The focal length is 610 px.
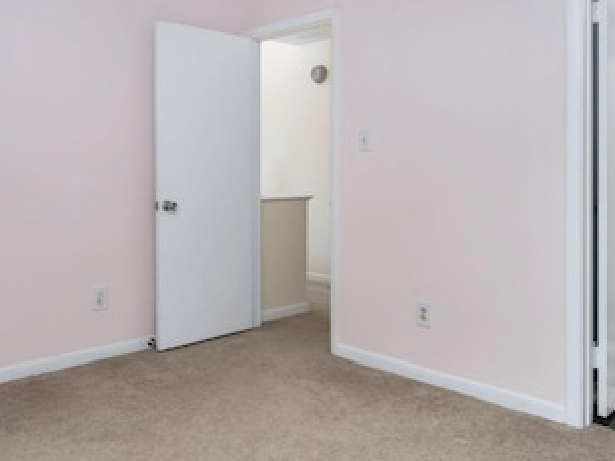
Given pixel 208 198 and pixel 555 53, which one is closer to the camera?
pixel 555 53

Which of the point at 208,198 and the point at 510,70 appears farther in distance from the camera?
the point at 208,198

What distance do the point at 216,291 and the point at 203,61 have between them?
1.50 meters

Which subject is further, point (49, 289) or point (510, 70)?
point (49, 289)

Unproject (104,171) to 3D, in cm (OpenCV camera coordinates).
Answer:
(-121, -36, 353)

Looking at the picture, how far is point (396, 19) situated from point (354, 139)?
716 mm

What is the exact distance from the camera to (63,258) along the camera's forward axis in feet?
11.1

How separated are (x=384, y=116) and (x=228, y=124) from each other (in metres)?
1.16

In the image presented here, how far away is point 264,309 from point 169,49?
2.00 m

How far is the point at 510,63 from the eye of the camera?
2826 mm

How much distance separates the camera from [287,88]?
608 centimetres

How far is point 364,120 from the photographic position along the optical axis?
3.46m

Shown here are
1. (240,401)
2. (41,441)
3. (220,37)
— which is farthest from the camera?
(220,37)

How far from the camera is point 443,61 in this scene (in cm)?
307

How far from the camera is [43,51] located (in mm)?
3172

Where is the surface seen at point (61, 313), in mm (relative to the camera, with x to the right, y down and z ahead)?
(-1384, 455, 3416)

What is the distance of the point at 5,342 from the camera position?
3201 millimetres

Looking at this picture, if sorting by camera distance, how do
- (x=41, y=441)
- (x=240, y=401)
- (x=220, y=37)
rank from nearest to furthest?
(x=41, y=441) < (x=240, y=401) < (x=220, y=37)

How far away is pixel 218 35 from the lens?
3.88 meters

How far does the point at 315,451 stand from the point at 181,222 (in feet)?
5.86

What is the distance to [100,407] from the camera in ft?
9.53

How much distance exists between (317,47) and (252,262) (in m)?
2.51

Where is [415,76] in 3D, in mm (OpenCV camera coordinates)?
(566, -827, 3194)
